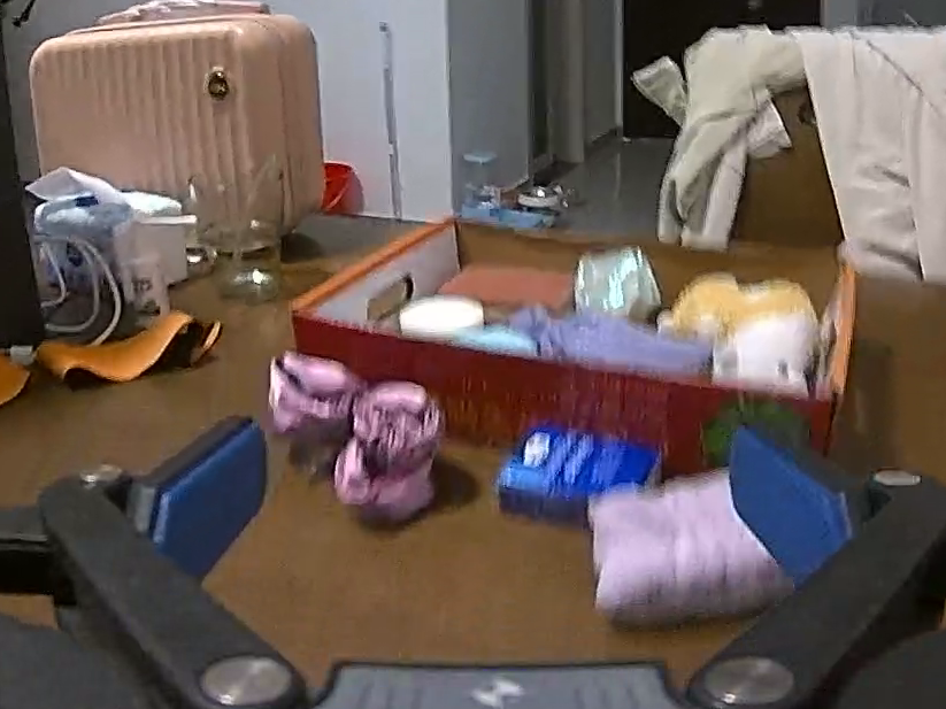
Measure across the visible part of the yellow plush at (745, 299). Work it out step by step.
Physical size ≈ 9.9 cm
Edges: (664, 316), (801, 289)
Size in pixels = sqrt((801 - 664)^2 + (316 - 289)^2) = 140 px
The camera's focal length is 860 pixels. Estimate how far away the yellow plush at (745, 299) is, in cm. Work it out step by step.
Distance from the camera = focal length * physical size / size in pixels = 860 * 9.9 / 140 = 60.8 cm
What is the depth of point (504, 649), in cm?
33.2
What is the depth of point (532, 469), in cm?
42.7
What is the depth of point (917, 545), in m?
0.08
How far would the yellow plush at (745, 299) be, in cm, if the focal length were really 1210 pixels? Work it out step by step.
Distance from the camera = focal length * physical size / size in pixels = 1210 * 9.9 / 140 = 85.6 cm
